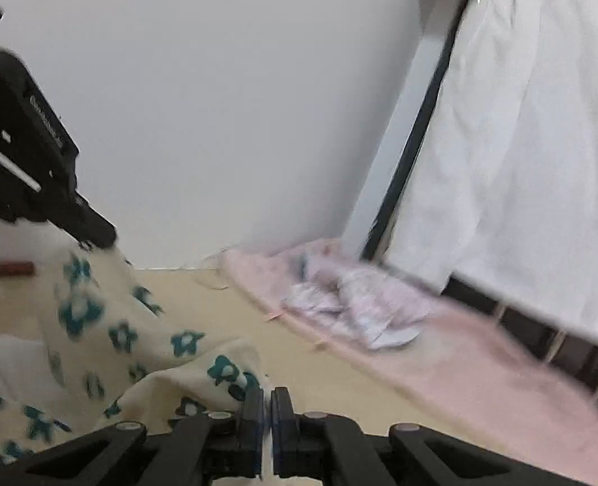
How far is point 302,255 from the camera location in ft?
2.465

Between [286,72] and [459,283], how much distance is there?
0.464 meters

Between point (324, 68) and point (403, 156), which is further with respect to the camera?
point (403, 156)

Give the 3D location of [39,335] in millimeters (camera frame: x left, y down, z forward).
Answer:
(208, 69, 286)

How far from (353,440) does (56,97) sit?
15.21 inches

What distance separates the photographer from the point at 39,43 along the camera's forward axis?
0.949 ft

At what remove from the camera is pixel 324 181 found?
82.5cm

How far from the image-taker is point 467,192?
682 mm

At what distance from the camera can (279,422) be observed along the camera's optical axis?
97mm

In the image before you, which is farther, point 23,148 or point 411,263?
point 411,263

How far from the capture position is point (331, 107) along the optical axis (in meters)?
0.728

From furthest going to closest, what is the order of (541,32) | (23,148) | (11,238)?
(541,32) → (11,238) → (23,148)

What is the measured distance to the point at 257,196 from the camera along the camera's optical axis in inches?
26.02

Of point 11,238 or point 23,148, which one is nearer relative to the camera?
point 23,148

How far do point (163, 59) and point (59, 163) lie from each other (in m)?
0.289

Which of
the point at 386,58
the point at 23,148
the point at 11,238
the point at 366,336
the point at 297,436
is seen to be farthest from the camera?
the point at 386,58

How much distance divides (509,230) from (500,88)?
253 millimetres

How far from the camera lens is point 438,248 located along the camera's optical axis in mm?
701

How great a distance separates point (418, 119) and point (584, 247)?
46.5 centimetres

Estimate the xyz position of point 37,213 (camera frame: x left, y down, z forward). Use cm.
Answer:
(14.6, -2.1, 20.4)

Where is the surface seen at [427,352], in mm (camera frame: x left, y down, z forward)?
(-165, 135, 507)

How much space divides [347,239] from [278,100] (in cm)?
45.8

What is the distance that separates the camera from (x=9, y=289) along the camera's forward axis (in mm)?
323
